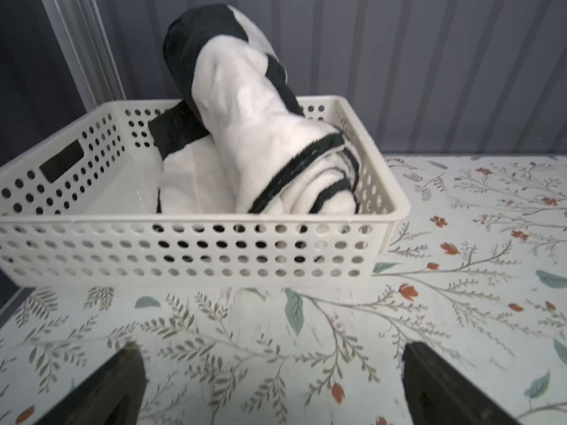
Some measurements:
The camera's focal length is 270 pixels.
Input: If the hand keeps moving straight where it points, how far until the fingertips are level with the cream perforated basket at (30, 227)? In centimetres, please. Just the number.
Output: 10.1
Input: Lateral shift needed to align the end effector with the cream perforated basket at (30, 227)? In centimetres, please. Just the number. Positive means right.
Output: -17.1
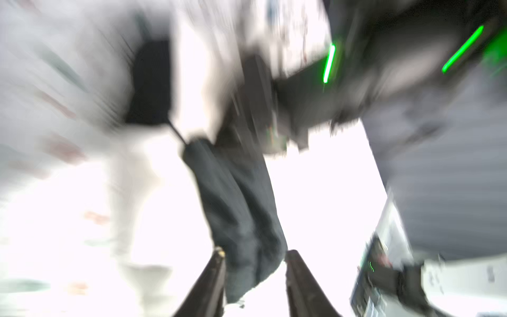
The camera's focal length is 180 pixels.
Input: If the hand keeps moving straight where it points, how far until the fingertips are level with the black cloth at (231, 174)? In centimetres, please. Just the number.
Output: 8.8
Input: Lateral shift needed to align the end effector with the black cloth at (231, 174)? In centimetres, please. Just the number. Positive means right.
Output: -2.1
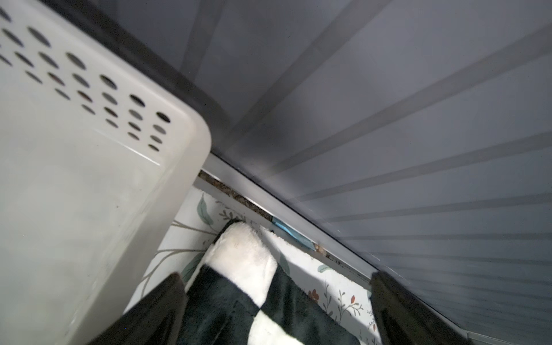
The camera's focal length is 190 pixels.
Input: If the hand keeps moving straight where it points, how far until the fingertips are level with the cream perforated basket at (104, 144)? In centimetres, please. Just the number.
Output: 7.3
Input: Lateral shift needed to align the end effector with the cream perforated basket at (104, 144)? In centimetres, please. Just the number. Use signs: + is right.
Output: -12.6
